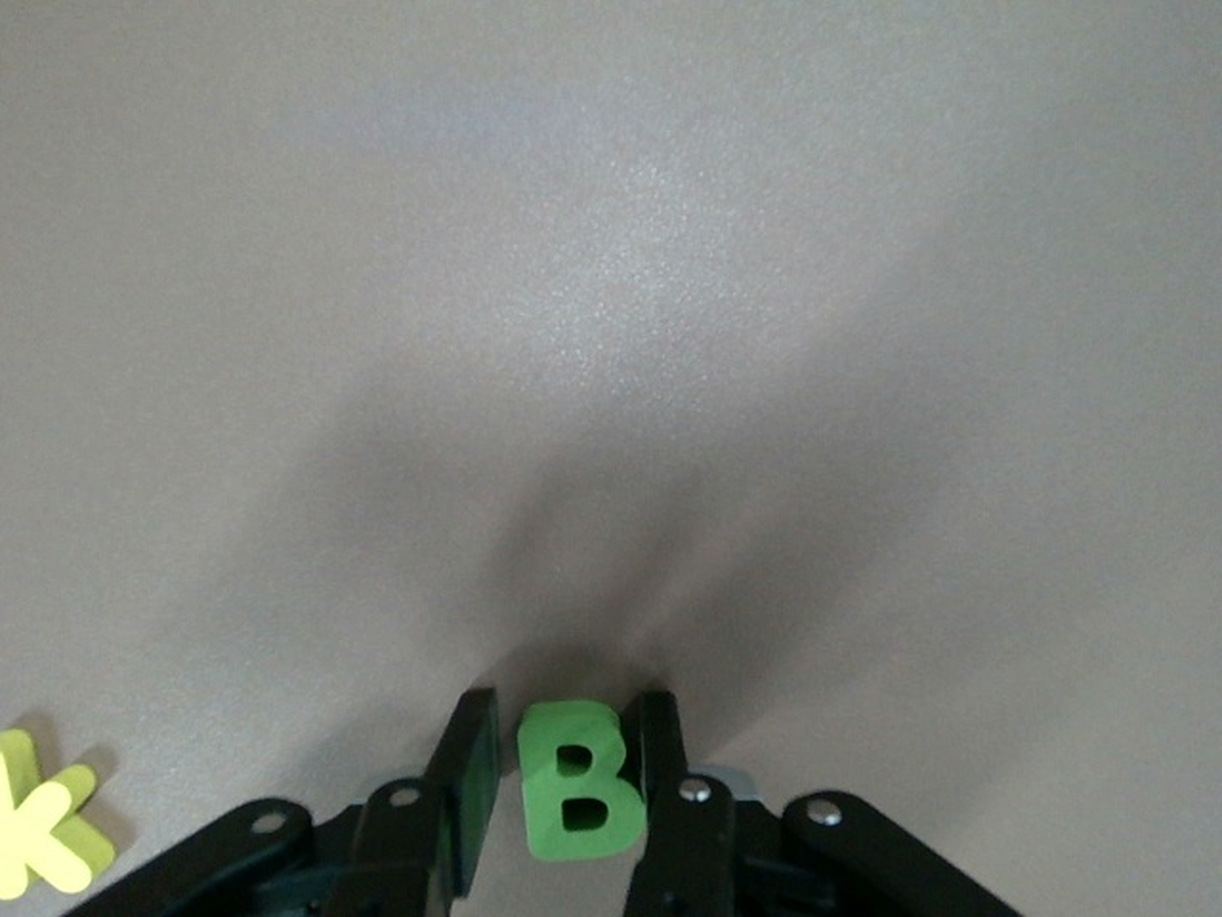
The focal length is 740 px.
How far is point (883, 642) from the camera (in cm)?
15.5
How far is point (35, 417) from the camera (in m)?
0.152
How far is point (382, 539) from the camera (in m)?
0.154
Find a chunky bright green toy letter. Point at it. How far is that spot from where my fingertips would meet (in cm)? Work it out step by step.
Where the fingertips would meet: at (566, 731), depth ≈ 16.4 cm
Chunky bright green toy letter: at (583, 812), depth ≈ 15.2 cm
Ahead = object depth − fingertip depth = 15.2 − 16.4 = -1.2 cm
Right of the fingertips ≈ 0.4 cm
Down from the fingertips ≈ 1.3 cm
Total distance = √(ahead² + right² + down²) = √((-1.2)² + 0.4² + 1.3²) = 1.8 cm
